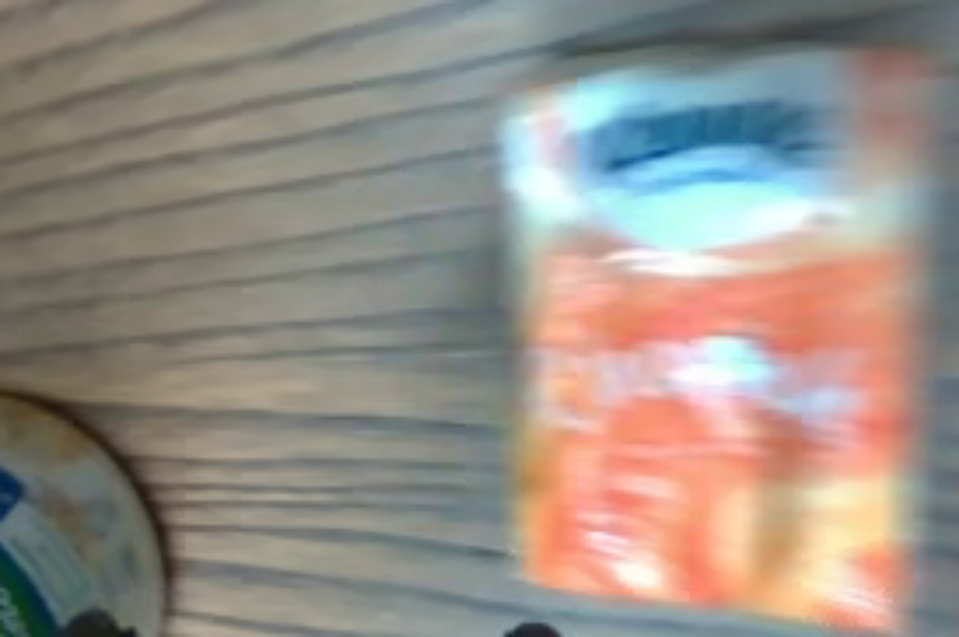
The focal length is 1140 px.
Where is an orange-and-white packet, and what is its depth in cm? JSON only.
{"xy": [715, 166], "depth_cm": 13.8}
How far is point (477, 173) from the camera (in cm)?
18.0
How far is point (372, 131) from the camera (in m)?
0.184
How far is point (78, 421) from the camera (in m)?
0.216
